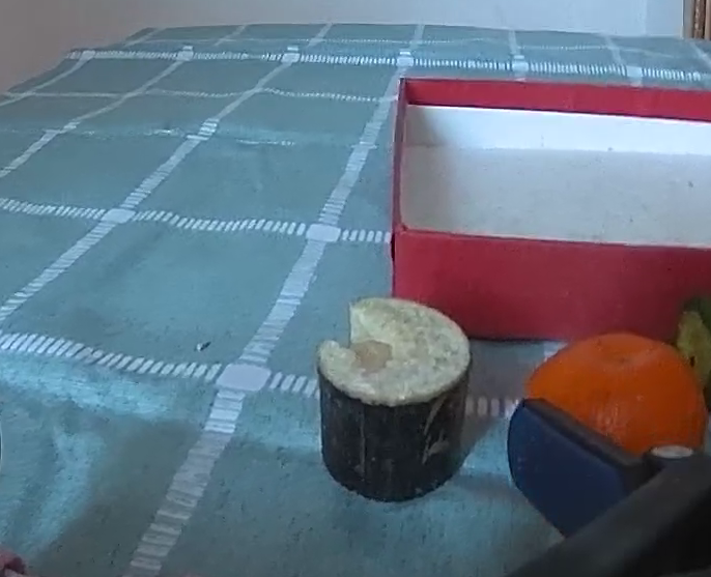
Query: Tell me the distance from the viewpoint to the point at (30, 213).
a: 115.8cm
b: 49.3cm
c: 32.1cm
d: 75.5cm
Result: c
Query: the red box at (688, 277) vs the point at (471, 126), which is further away
a: the point at (471, 126)
b: the red box at (688, 277)
Result: a
Query: The point at (113, 272) is it farther from camera than the point at (353, 452)?
a: Yes
b: No
Result: a
Query: Let me check the distance from the red box at (688, 277) to the point at (353, 452).
a: 11.2cm
b: 37.2cm
c: 6.1cm
d: 20.4cm
Result: a
